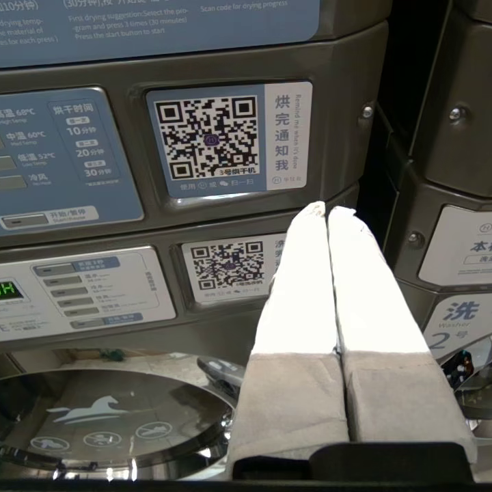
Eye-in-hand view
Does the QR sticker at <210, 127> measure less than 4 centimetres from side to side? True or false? False
